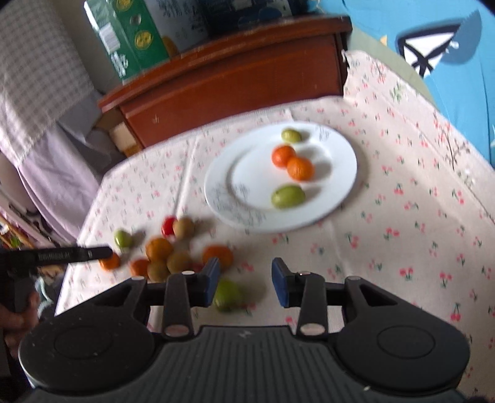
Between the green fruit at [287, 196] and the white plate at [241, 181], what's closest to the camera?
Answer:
The green fruit.
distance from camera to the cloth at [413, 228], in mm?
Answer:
190 millimetres.
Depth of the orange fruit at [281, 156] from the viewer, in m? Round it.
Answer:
0.29 metres.
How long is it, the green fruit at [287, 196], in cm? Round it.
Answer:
4 centimetres.
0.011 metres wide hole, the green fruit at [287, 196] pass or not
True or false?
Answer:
False.
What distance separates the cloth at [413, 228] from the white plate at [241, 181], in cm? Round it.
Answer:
23 centimetres.
